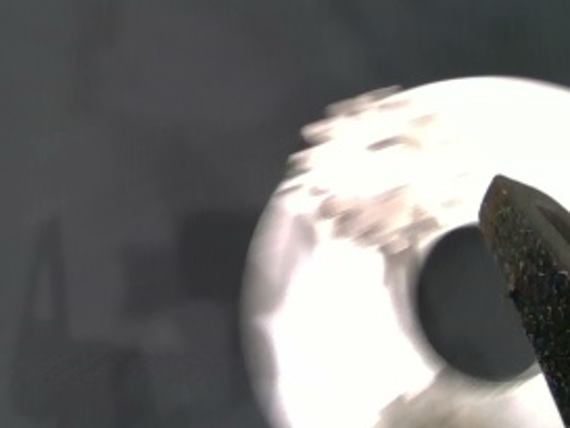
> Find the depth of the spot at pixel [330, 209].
21.1 cm.
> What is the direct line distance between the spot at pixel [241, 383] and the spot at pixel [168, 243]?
4.9 cm.
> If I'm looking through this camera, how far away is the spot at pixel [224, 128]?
21.4 cm.
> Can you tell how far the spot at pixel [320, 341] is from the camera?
21.0 cm.
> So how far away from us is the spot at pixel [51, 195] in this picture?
20.5 cm.
